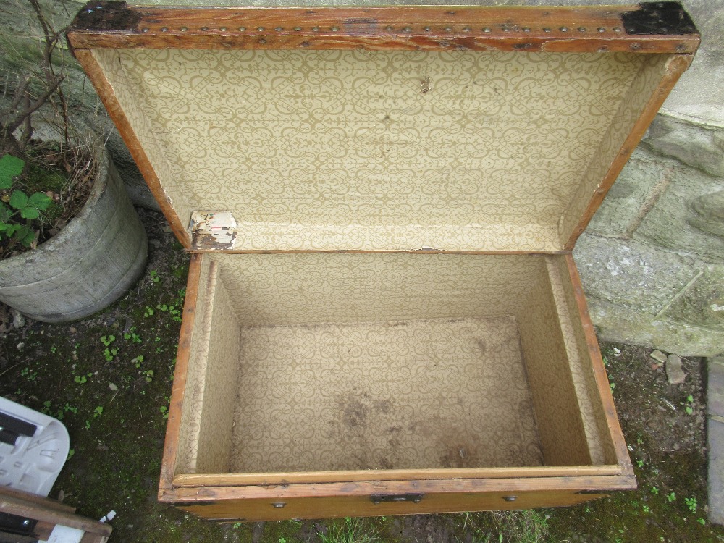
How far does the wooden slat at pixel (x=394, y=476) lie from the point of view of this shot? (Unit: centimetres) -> 91.6
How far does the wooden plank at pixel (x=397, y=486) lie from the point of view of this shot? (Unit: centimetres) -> 90.9
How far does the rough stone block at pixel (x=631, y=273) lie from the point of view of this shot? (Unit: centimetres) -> 127.5
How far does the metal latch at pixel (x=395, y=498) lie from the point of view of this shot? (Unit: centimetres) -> 92.1
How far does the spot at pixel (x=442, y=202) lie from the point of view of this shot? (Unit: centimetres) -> 111.7
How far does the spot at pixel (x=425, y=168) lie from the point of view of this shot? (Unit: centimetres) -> 104.0
